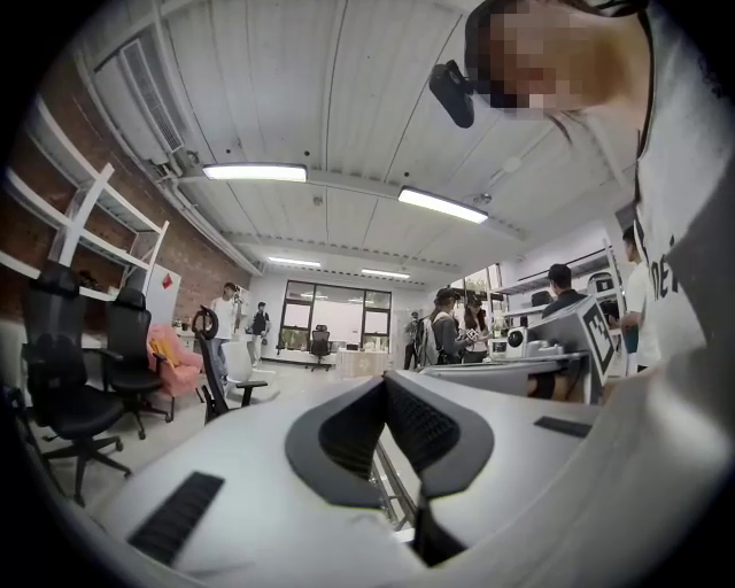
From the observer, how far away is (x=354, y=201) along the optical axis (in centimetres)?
222.6

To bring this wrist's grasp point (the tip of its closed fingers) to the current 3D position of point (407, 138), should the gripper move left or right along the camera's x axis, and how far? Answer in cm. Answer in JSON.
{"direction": "right", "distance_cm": 28.7}

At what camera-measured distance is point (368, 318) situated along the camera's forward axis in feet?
15.102

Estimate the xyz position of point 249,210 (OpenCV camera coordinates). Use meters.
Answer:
(-2.018, -1.289, 2.293)

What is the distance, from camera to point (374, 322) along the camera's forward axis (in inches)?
182.14

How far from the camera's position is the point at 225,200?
1.990 m

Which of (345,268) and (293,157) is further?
(345,268)

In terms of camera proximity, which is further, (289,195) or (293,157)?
(289,195)

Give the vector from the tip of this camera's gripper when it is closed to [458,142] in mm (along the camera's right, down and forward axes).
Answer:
(786, -1468, 1156)

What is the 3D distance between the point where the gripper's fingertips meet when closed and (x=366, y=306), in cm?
458.1

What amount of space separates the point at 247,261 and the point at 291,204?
6.951 ft

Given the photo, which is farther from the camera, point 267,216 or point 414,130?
point 267,216

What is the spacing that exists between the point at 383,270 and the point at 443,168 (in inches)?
101.51

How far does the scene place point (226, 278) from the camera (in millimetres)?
3234

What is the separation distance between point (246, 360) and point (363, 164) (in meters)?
2.429

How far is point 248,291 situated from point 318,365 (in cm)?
278.3

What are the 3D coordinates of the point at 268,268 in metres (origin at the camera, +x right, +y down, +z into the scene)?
(-2.975, -0.629, 4.359)

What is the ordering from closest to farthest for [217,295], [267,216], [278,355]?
[267,216] → [217,295] → [278,355]

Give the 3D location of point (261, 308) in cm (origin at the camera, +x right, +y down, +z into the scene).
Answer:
(-297.0, 45.9, 404.1)

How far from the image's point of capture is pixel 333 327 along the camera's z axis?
4377mm

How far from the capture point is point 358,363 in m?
2.487

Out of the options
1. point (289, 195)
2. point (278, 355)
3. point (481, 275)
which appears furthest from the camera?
point (481, 275)

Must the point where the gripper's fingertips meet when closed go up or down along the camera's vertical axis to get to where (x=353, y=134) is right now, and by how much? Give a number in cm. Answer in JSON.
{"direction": "up", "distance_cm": 150.8}

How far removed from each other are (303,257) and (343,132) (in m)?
3.260

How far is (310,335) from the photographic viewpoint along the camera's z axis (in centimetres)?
421.9

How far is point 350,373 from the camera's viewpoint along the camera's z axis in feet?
7.935

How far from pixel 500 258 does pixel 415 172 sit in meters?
2.949
